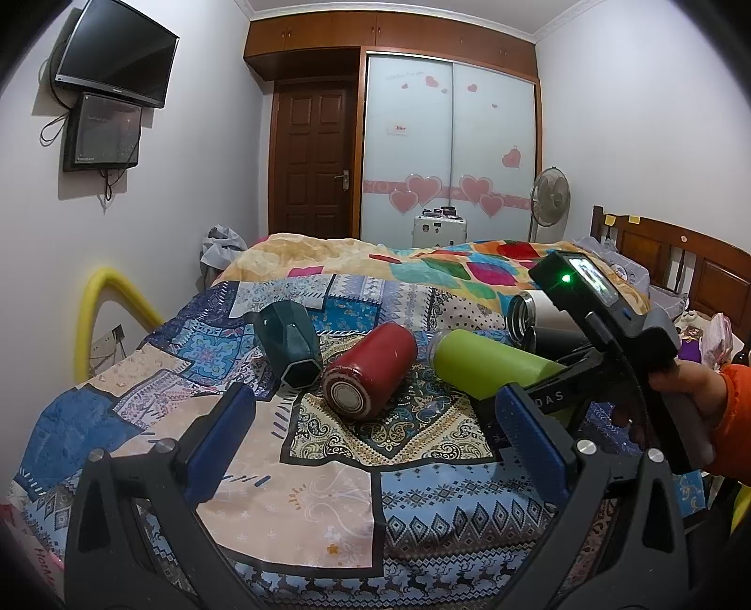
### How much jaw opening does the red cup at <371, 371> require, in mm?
approx. 58 millimeters

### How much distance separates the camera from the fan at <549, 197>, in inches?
approx. 62.5 inches

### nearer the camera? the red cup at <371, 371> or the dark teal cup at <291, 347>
the red cup

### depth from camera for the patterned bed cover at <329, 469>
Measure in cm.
approx. 18.3 centimeters

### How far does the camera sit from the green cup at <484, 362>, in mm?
approx. 260 millimeters

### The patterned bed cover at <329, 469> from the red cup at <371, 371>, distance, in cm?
approx. 9.0 centimeters

